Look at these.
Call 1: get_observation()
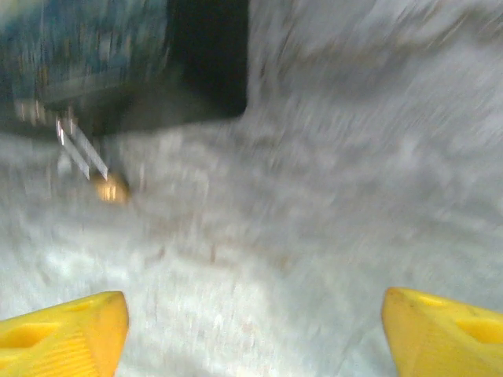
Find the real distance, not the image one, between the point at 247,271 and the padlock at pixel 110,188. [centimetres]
12.7 cm
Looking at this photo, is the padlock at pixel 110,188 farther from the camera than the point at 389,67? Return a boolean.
true
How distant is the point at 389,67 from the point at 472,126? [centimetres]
5.6 cm
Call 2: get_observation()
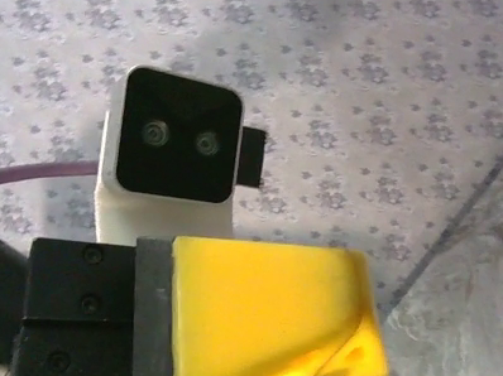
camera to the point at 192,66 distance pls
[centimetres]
68.0 cm
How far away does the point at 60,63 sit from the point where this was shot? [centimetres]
67.0 cm
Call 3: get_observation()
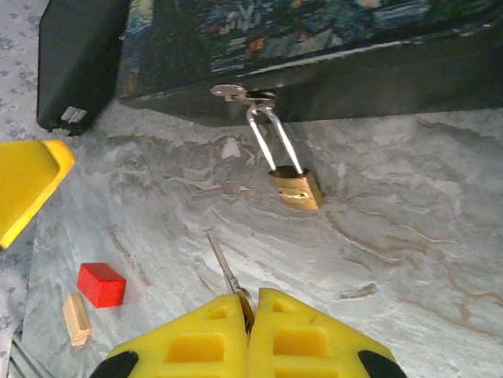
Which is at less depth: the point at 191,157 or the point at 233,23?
the point at 233,23
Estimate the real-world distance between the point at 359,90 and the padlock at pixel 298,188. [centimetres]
7.1 cm
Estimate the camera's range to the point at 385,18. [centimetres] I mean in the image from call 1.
18.5 cm
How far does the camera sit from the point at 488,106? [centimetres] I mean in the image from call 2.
71.2 cm
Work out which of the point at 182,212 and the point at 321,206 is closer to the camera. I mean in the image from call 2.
the point at 182,212
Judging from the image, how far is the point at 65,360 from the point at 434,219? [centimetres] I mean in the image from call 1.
16.9 cm
